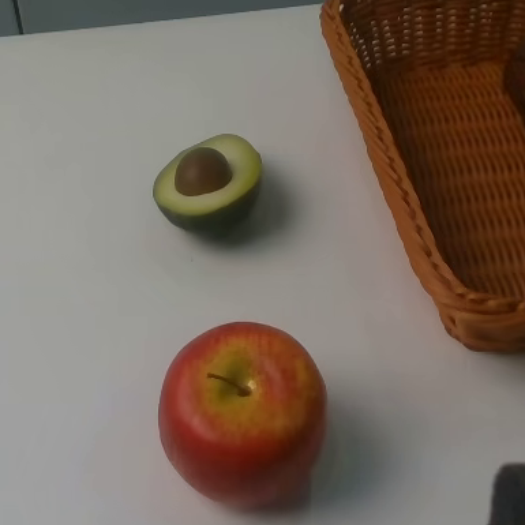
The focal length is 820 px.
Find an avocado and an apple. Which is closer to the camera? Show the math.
Avocado: at (209, 180), depth ≈ 47.8 cm
Apple: at (244, 412), depth ≈ 35.3 cm
Depths: 35.3 < 47.8
Answer: apple
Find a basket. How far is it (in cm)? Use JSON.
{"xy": [469, 172], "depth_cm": 52.0}
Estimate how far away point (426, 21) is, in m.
0.578
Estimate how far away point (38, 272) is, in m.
0.487
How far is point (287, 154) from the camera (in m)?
0.551
